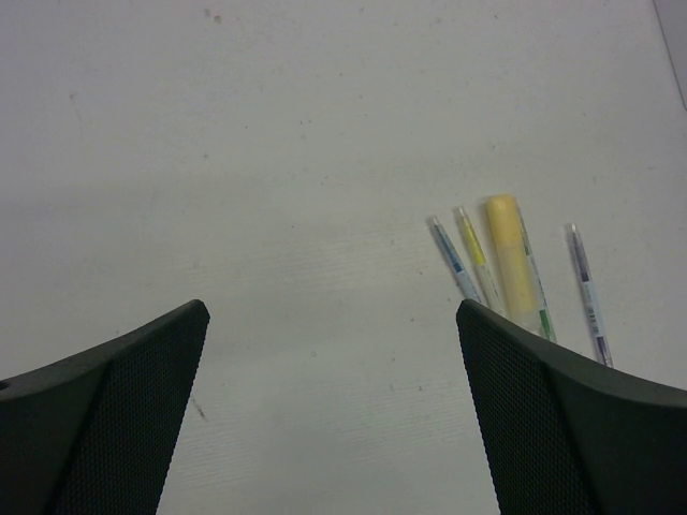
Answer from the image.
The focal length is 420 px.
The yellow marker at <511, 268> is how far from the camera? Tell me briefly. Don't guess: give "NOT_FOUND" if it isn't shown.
13.9 inches.
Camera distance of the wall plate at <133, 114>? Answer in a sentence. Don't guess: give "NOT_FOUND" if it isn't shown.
NOT_FOUND
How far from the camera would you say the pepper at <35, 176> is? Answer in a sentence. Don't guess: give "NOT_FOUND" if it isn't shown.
NOT_FOUND
